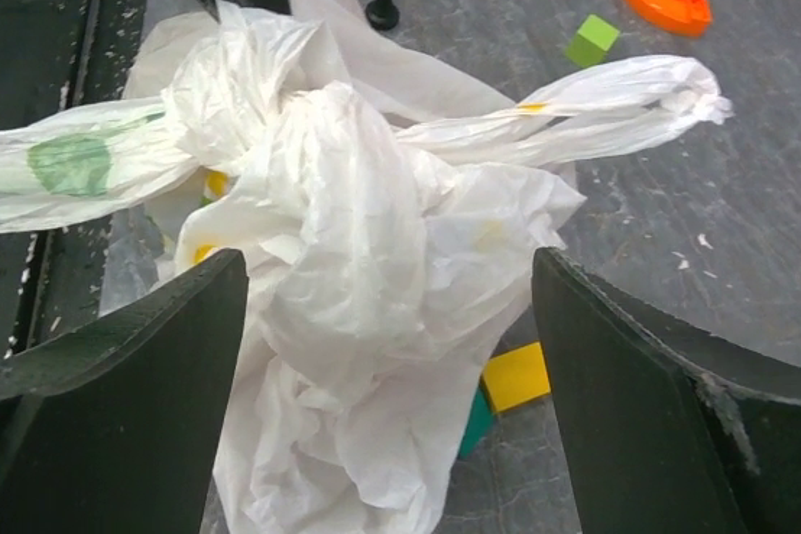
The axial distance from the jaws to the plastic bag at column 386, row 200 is 16 millimeters.
